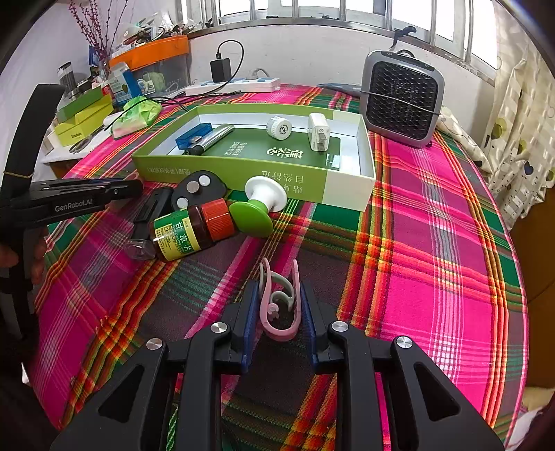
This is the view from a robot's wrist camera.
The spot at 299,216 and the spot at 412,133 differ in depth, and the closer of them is the spot at 299,216.
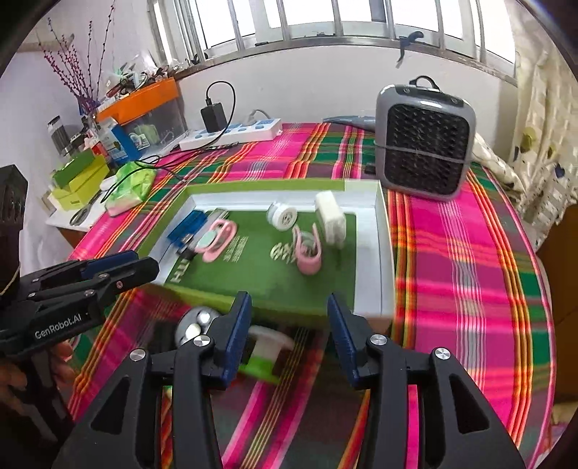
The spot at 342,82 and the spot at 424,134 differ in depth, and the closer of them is the spot at 424,134.
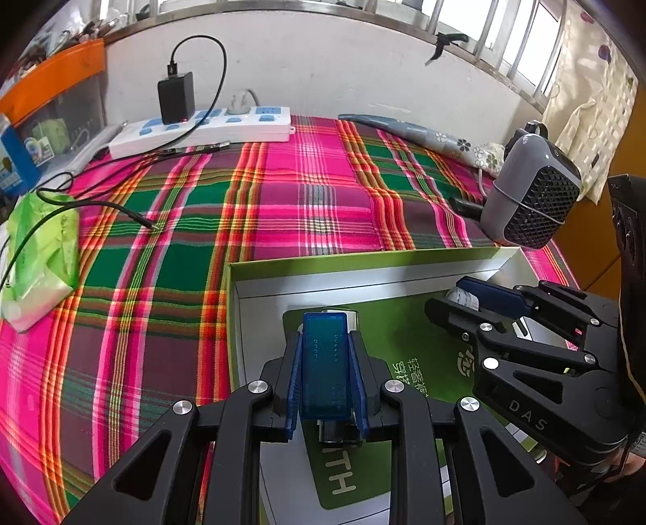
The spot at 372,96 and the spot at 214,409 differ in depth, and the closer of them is the spot at 214,409.
